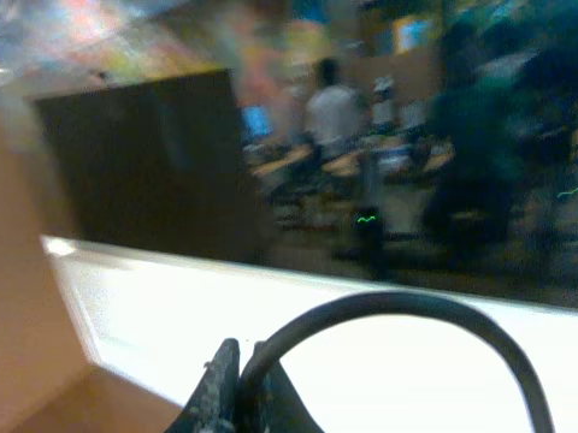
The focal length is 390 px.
### Verify: the spot at pixel (11, 238) has smaller depth from the camera than the spot at pixel (54, 134).
Yep.

### Need depth of the spot at pixel (31, 245) from the camera.
37.4 in.

### Find the distance between the spot at pixel (343, 399) and the camera.
24.3 in.

### Is the spot at pixel (69, 244) less than 30 in from the camera?
Nope.

### Can you tell how far the spot at pixel (31, 211) is from the camera?
37.3 in.

### Please estimate how far the spot at pixel (69, 244) lies from the spot at pixel (31, 211).
5.1 in.

